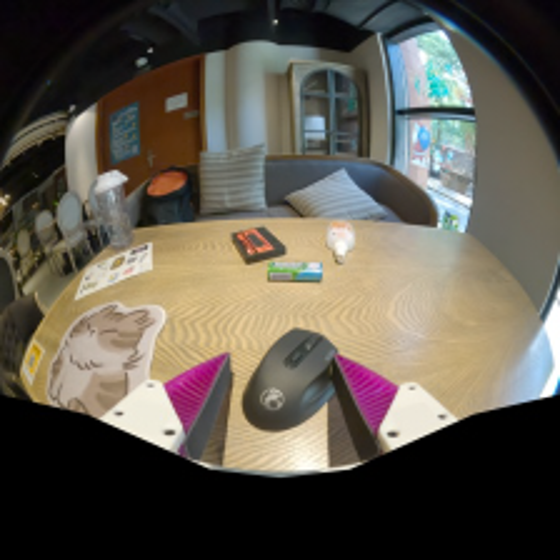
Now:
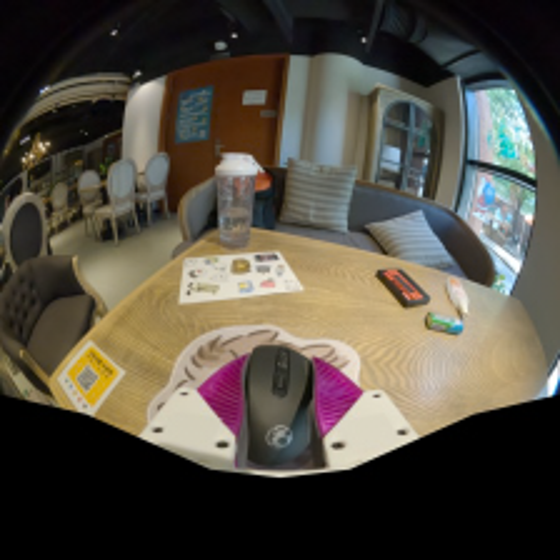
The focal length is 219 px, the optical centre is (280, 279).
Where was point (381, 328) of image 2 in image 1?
[205, 288]
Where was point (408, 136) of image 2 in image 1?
[330, 102]
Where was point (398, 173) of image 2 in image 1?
[325, 140]
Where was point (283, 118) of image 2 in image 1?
[205, 115]
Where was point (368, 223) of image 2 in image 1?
[287, 194]
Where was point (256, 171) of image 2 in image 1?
[123, 181]
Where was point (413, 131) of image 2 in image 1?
[334, 96]
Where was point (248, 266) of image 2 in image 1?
[123, 260]
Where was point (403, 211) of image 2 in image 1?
[323, 174]
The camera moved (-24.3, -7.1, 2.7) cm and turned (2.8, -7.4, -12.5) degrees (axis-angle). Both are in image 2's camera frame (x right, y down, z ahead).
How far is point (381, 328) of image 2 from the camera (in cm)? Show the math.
Match in image 1: (205, 288)
Lens distortion: too large to triangulate
Depth ≈ 32.3 cm
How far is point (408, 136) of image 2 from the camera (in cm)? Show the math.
Match in image 1: (330, 102)
Lens distortion: too large to triangulate
Depth ≈ 158.2 cm
